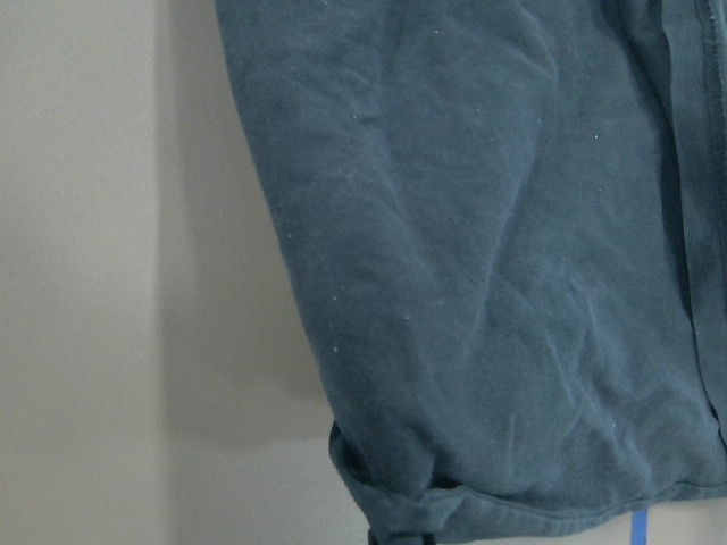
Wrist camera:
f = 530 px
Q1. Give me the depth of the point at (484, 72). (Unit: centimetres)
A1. 23.8 cm

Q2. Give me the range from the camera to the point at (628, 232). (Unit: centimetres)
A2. 27.4 cm

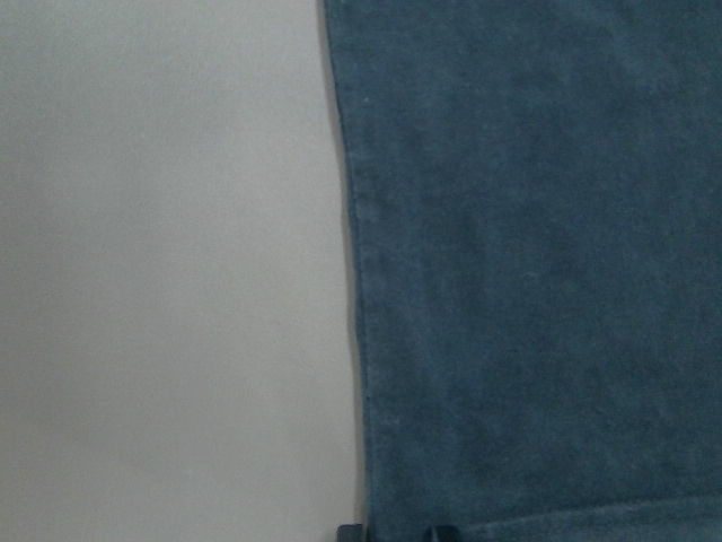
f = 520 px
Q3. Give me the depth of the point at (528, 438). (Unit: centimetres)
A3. 15.6 cm

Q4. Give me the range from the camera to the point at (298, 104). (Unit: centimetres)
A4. 15.8 cm

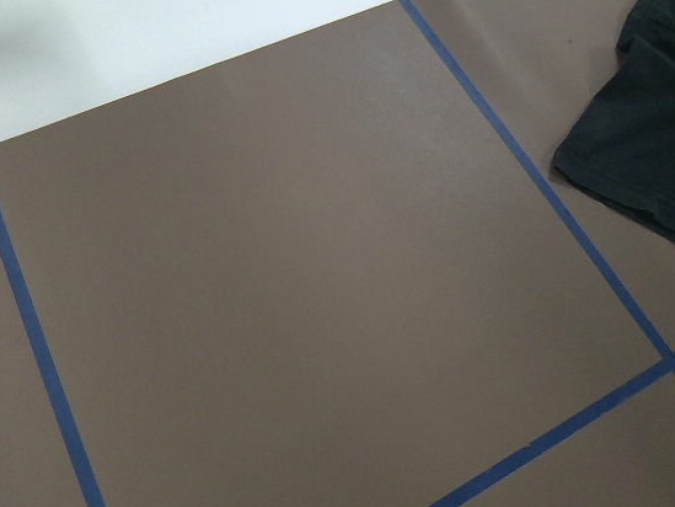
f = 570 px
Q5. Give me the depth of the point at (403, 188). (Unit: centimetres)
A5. 47.0 cm

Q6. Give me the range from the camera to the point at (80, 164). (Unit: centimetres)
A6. 46.4 cm

